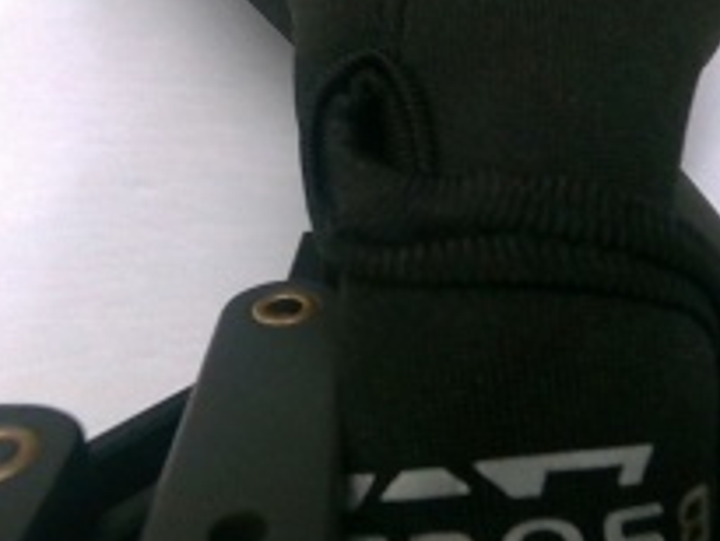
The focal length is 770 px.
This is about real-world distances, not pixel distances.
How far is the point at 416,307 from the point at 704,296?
28 mm

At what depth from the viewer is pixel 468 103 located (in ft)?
0.226

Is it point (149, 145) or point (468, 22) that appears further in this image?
point (149, 145)

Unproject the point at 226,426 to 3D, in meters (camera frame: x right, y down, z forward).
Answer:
(-0.011, 0.013, 0.066)

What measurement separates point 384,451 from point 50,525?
26 mm

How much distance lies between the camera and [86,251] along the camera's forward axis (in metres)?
0.128

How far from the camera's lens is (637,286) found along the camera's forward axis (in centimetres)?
6.6

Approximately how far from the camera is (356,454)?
67 mm

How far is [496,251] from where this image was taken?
6.5 cm

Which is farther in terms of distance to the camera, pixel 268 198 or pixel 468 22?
pixel 268 198

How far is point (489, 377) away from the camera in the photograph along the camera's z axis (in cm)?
6.4

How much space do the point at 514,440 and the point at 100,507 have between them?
3.7cm

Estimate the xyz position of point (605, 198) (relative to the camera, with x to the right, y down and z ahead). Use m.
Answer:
(0.022, -0.007, 0.067)

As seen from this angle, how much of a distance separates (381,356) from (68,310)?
2.93 inches

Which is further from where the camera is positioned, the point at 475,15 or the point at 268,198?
the point at 268,198

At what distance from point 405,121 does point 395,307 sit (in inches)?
0.69

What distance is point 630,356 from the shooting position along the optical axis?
65mm

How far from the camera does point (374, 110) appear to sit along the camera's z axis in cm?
7.4

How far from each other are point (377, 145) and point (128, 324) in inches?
2.58

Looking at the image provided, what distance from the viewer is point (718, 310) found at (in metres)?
0.072

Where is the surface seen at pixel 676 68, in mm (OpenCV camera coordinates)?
(32, -20, 72)
